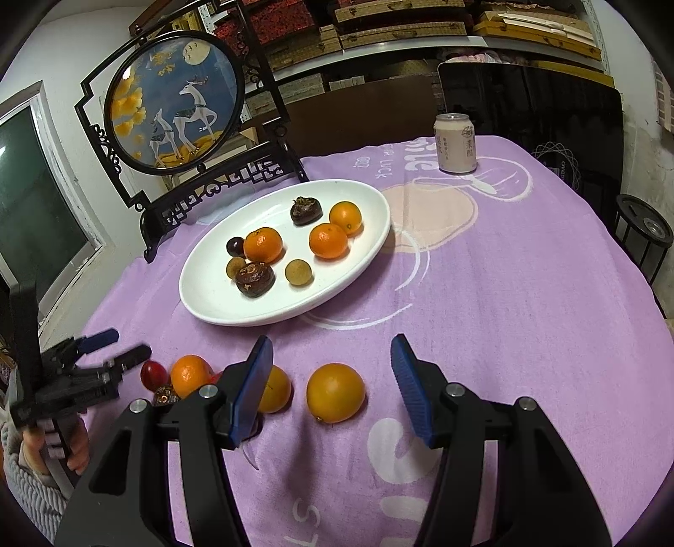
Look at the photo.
Prompt: Determine the physical width of the orange at (328, 242).
(A) 0.038 m
(B) 0.076 m
Response: A

Prompt: In three-dimensional space, how far apart are the white plate at (211, 297) and the can at (455, 131)?
(A) 3.907 m
(B) 1.813 m
(C) 0.841 m
(D) 0.390 m
Response: D

